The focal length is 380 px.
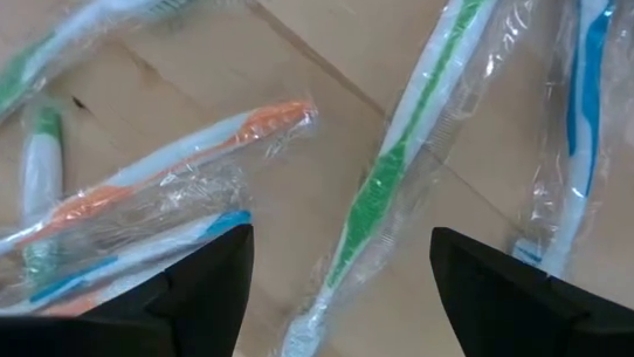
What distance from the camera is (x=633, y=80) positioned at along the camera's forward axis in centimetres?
11.6

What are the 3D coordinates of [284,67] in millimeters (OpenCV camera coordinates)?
(-11, -39, 131)

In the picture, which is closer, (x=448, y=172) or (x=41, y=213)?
(x=448, y=172)

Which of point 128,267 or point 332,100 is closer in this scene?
point 332,100

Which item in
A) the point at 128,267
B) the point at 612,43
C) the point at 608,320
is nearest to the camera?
the point at 608,320

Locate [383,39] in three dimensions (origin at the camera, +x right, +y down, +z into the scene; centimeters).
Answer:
(2.1, -4.5, 12.3)

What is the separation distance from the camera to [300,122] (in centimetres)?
13.7

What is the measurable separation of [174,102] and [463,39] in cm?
10.3

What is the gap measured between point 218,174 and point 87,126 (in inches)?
2.33

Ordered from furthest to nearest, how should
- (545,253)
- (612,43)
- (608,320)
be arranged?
(545,253), (612,43), (608,320)

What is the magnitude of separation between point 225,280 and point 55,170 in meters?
0.124

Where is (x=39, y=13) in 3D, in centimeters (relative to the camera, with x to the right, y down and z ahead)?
(-10.4, -6.2, 13.8)

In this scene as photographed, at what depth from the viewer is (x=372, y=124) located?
13.4cm

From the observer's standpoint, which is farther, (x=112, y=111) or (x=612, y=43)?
(x=112, y=111)

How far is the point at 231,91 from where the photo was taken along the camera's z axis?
0.452ft

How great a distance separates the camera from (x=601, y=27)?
10.6 cm

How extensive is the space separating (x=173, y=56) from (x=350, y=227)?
9.0 cm

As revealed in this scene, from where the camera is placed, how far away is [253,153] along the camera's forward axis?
0.471ft

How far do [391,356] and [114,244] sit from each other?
0.432 ft

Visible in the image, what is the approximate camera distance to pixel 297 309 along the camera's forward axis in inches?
6.66

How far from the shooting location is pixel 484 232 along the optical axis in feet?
0.465

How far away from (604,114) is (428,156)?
0.054 meters

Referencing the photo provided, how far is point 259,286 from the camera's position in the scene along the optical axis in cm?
16.8
